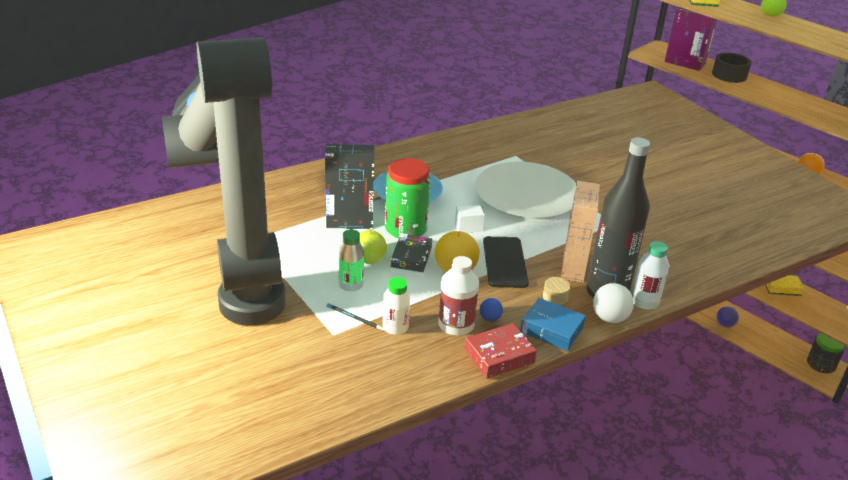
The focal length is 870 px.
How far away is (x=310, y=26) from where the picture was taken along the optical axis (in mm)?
4559

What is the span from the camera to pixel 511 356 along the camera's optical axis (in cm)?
136.4

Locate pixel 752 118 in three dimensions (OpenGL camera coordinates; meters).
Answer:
(1.487, 0.550, -3.948)

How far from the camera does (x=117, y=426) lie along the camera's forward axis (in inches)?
48.89

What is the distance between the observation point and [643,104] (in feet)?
7.170

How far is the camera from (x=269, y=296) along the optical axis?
144.1 cm

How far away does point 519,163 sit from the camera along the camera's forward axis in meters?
1.880

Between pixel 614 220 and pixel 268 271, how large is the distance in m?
0.570

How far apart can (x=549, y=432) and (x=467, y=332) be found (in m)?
1.002

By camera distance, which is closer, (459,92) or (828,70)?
(459,92)

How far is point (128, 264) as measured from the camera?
5.077 ft

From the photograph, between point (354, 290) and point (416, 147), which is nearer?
point (354, 290)

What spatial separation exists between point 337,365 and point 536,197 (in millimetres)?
630

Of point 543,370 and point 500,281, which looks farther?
point 500,281

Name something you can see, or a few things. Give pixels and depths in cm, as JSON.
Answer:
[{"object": "bottle", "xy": [458, 298], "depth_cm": 139.4}, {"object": "block", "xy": [469, 219], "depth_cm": 166.4}]

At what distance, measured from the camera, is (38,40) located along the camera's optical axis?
12.234 ft

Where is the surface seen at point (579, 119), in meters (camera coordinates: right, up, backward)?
(0.374, 0.290, -2.100)

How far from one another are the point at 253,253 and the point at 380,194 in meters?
0.427
